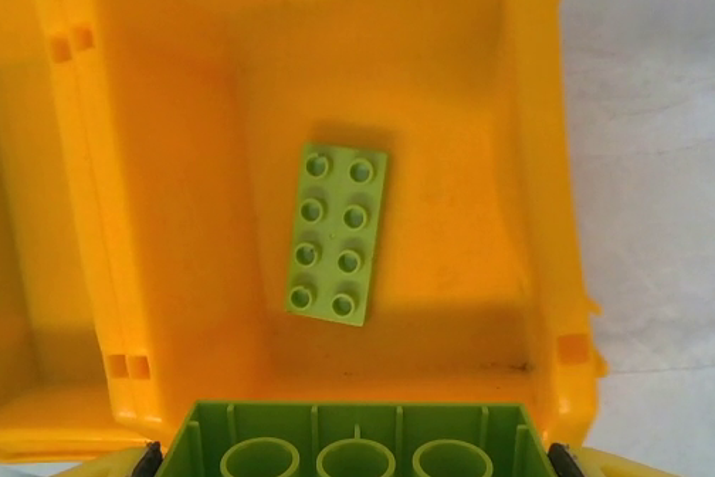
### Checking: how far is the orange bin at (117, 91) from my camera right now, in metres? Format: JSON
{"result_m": 0.145}

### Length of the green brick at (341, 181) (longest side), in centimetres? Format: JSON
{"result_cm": 6.3}

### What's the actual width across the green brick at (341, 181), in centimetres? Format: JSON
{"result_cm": 3.0}

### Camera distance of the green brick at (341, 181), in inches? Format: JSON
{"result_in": 7.8}

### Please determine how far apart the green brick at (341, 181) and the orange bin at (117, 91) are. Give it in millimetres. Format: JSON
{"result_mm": 80}

